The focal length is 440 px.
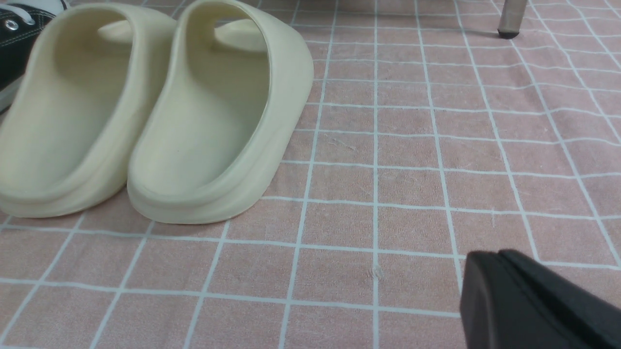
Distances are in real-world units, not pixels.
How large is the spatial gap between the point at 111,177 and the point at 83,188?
0.063 ft

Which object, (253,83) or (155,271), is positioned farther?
(253,83)

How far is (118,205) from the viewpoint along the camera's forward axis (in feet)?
1.00

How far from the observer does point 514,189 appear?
0.31 m

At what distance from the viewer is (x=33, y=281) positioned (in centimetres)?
26.0

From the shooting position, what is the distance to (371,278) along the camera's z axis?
0.850 feet

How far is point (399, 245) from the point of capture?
10.94 inches

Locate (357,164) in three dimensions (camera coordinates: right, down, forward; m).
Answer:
(0.029, -0.014, 0.335)

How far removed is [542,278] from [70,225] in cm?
29.0

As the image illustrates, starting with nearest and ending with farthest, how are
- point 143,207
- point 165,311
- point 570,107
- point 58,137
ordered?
point 165,311, point 143,207, point 58,137, point 570,107

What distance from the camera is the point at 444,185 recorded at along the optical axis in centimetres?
31.7

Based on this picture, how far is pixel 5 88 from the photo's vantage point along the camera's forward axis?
36.3 centimetres

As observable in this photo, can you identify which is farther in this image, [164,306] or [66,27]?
[66,27]

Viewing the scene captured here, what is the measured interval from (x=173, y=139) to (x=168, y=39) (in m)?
0.11

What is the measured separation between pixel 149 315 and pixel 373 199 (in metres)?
0.16

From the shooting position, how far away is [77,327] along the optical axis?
0.781ft

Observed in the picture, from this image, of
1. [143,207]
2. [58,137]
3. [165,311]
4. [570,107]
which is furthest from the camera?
[570,107]

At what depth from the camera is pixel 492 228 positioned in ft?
0.94

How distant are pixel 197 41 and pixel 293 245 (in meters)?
0.20

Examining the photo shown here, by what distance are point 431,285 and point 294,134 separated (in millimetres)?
170

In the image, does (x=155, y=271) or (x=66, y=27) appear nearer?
(x=155, y=271)

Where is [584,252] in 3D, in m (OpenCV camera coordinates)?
(0.163, 0.043, 0.272)

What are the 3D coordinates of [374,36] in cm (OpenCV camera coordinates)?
(6.1, -16.3, 49.1)
